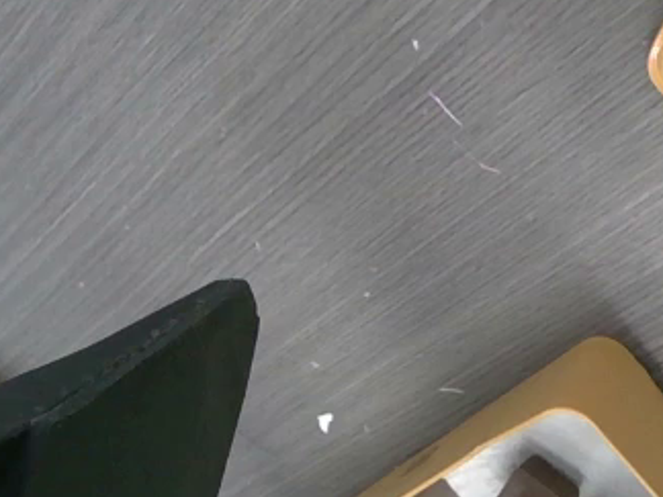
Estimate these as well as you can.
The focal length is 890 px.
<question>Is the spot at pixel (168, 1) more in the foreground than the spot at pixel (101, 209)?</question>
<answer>yes</answer>
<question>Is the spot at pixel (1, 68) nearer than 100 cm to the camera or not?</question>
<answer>yes</answer>
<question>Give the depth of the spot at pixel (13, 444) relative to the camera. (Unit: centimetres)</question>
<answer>about 9.0 cm</answer>
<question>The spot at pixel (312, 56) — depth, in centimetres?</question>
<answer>about 33.3 cm</answer>
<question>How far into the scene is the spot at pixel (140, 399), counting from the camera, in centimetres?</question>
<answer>about 11.4 cm</answer>
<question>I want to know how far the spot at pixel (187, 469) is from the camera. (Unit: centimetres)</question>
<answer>about 13.0 cm</answer>
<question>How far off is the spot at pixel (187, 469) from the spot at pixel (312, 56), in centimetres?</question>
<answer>about 22.8 cm</answer>
